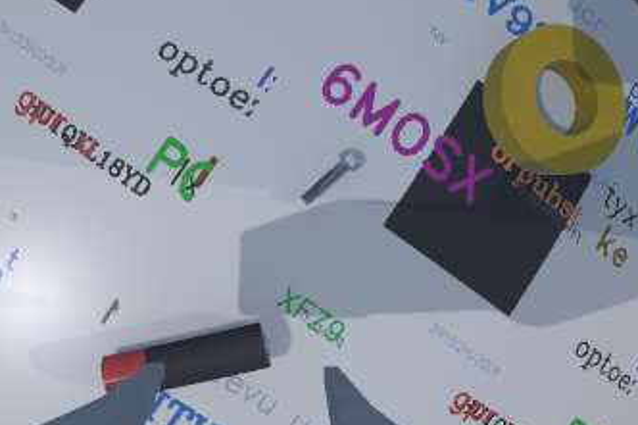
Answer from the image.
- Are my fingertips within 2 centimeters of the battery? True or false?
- false
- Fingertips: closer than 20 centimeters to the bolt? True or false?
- true
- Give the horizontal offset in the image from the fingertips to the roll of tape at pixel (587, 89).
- 14.5 centimeters right
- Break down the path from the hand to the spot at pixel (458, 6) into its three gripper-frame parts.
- 8.9 centimeters right / 13.4 centimeters up / 6.2 centimeters forward
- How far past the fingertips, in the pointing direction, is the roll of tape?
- 5.0 centimeters
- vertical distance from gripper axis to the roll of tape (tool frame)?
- 9.9 centimeters up
